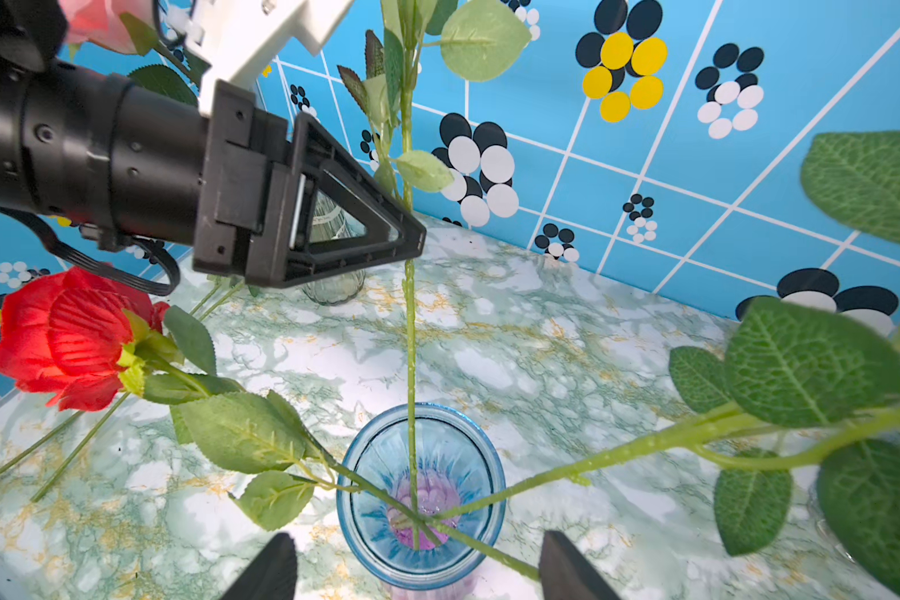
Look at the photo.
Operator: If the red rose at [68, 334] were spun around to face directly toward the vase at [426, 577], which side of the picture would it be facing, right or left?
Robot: right
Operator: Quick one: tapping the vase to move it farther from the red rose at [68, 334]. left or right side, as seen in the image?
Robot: left
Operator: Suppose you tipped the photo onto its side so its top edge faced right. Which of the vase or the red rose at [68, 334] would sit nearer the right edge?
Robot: the red rose
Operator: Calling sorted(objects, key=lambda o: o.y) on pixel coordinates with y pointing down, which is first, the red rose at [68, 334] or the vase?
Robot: the red rose
